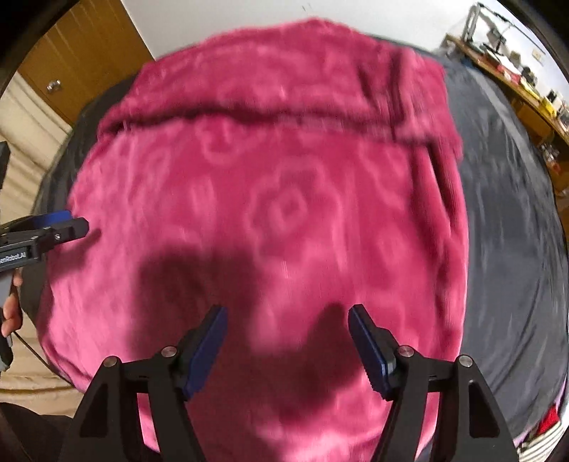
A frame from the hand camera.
Report the depth value at the surface at [106, 317]. Answer in millimetres.
141
how much further is the surface at [239, 173] than the surface at [405, 366] from the cam
Answer in millimetres.
92
Where along the depth axis is the surface at [196, 362], counting from the camera? Answer in millimetres.
73
